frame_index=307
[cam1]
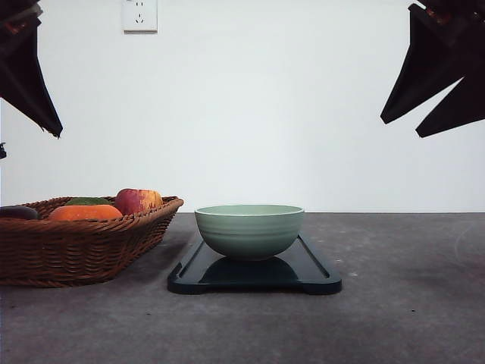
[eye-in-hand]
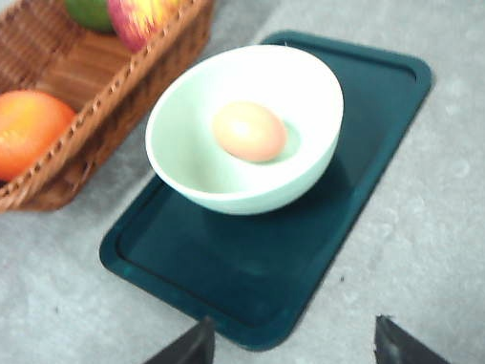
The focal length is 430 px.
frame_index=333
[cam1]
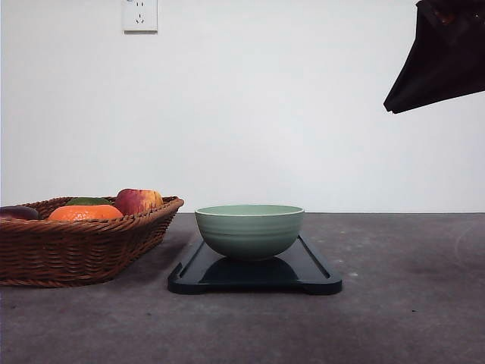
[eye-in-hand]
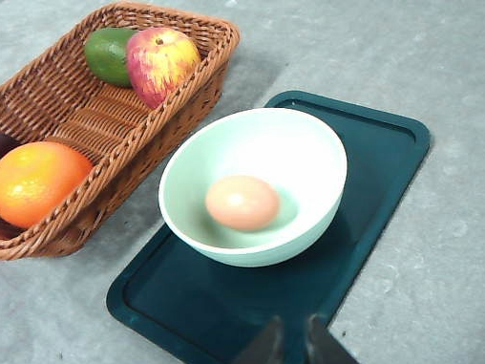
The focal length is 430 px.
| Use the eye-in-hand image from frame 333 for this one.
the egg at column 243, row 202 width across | 0.055 m |
